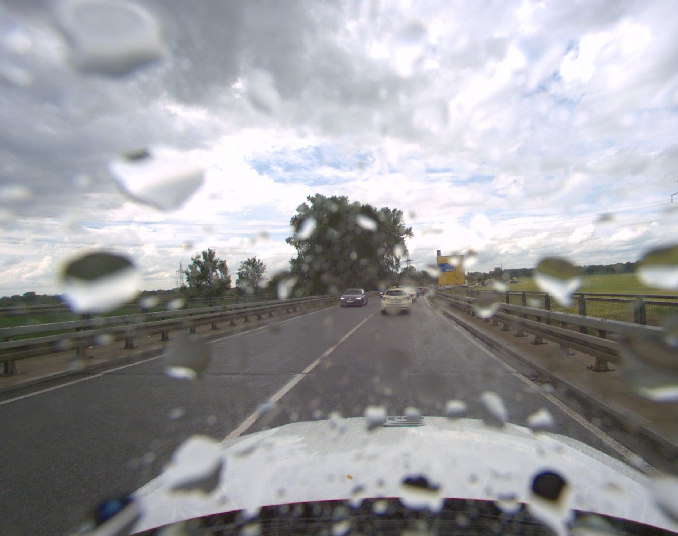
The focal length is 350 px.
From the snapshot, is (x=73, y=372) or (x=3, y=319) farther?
(x=3, y=319)

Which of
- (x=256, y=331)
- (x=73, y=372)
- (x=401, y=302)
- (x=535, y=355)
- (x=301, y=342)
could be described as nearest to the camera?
(x=535, y=355)

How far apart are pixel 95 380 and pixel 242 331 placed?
680 cm

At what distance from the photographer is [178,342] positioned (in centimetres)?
1033

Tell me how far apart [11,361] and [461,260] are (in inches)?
2014

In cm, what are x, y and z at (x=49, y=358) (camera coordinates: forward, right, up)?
(862, -616, -197)

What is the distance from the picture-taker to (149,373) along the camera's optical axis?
23.2 ft

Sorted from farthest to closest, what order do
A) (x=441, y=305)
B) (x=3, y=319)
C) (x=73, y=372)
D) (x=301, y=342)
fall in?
(x=441, y=305), (x=301, y=342), (x=3, y=319), (x=73, y=372)

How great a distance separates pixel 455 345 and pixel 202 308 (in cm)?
1037

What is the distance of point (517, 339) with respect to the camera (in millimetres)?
8592

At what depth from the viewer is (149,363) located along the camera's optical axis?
316 inches

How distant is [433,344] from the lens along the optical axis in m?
9.02

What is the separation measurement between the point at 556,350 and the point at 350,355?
4.40 metres

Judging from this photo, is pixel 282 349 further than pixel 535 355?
Yes

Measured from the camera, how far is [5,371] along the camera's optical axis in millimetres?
7439

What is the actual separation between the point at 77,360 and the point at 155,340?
313 cm

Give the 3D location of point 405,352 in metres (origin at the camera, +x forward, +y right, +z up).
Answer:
(8.09, 1.61, -1.95)

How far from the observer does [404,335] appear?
11206mm

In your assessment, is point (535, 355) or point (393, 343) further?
point (393, 343)

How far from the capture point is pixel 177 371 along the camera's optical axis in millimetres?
7167

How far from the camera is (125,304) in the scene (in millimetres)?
11178

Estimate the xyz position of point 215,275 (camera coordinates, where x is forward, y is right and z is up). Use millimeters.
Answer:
(53410, -16935, -1191)

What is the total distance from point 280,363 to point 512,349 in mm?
5101
